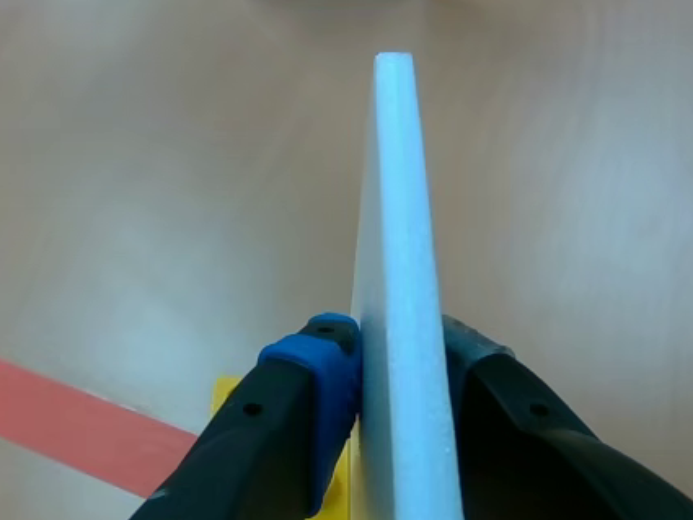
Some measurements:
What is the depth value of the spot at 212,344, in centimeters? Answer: That's 18.7 cm.
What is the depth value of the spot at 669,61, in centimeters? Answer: That's 26.1 cm.
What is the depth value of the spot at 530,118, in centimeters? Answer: That's 24.3 cm.
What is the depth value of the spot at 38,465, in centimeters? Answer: That's 16.6 cm.
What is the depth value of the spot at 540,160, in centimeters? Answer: That's 22.9 cm.
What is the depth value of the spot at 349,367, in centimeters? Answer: That's 10.9 cm.
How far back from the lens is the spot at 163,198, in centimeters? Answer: 22.5 cm.
